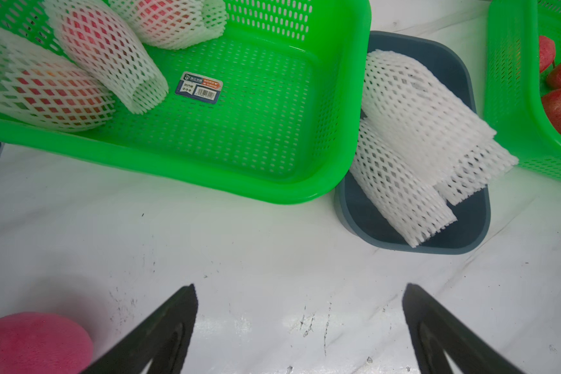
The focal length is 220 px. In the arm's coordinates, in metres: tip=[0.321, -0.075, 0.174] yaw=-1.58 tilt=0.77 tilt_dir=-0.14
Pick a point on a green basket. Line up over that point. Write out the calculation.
Green basket: pixel (266, 145)
Going straight down, the gripper lands at: (284, 264)
Offset right in the picture ≈ -0.025 m
Offset up in the picture ≈ 0.136 m
Picture right, in the arm's axes = (cos(yaw), sin(yaw)) = (cos(-1.58), sin(-1.58)) = (-0.009, -1.000)
Picture up, in the arm's axes = (-sin(yaw), cos(yaw)) = (1.000, -0.009)
Move = offset right × picture right + offset up × picture up = -0.025 × (-0.009, -1.000) + 0.136 × (1.000, -0.009) = (0.136, 0.024) m
New position = tip + move = (0.321, -0.075) + (0.136, 0.024) = (0.457, -0.051) m
Distance to move = √(0.136² + 0.024²) = 0.138 m
Already lined up (within 0.02 m)? 0.138 ≥ 0.02, so no
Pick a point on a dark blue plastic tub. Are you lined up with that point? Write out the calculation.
Dark blue plastic tub: pixel (457, 240)
Going straight down, the gripper lands at: (284, 264)
Offset right in the picture ≈ 0.176 m
Offset up in the picture ≈ 0.025 m
Picture right, in the arm's axes = (cos(yaw), sin(yaw)) = (cos(-1.58), sin(-1.58)) = (-0.009, -1.000)
Picture up, in the arm's axes = (-sin(yaw), cos(yaw)) = (1.000, -0.009)
Move = offset right × picture right + offset up × picture up = 0.176 × (-0.009, -1.000) + 0.025 × (1.000, -0.009) = (0.023, -0.176) m
New position = tip + move = (0.321, -0.075) + (0.023, -0.176) = (0.344, -0.251) m
Distance to move = √(0.023² + (-0.176)²) = 0.177 m
Lined up (within 0.02 m)? 0.177 ≥ 0.02, so no
